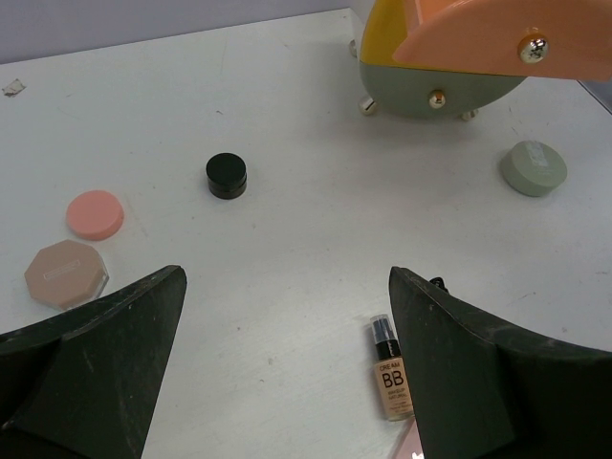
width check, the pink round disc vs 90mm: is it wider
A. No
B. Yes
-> A. No
